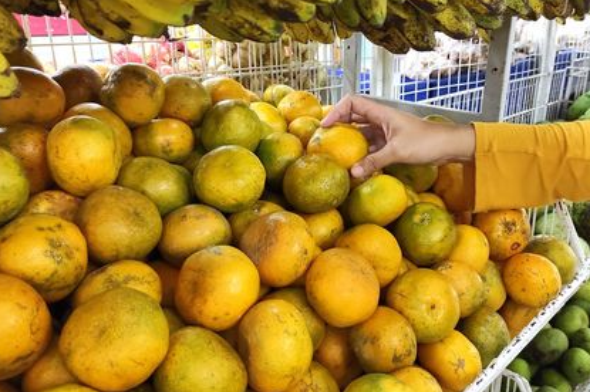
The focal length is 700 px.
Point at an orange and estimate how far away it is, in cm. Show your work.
Location: (108, 341)
Endpoints: (67, 367), (162, 313)
Span in the image = sqrt((162 - 67)^2 + (367 - 313)^2) = 109 px
Real span ≈ 7.6 cm
Depth = focal length * real span / span in the image = 700 * 7.6 / 109 = 48.8 cm
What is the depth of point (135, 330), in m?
0.48
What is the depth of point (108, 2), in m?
0.50
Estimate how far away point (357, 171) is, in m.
0.69
